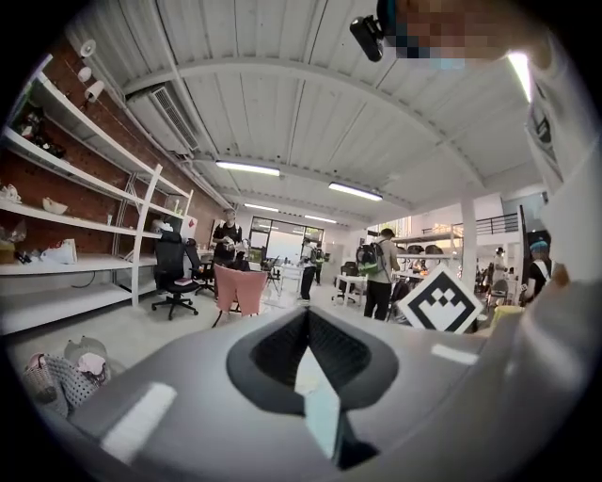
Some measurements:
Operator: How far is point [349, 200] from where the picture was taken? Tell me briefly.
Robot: Point [349, 200] has a depth from the camera of 3.90 meters.
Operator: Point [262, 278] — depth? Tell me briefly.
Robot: Relative to the camera, point [262, 278] sits at a depth of 1.63 meters.
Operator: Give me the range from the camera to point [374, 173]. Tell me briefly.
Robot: The camera sees point [374, 173] at a depth of 2.47 meters.
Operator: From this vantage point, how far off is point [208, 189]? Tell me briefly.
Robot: Looking through the camera, point [208, 189] is about 3.49 meters away.
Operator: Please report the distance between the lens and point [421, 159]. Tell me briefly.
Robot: Point [421, 159] sits 1.72 meters from the camera.
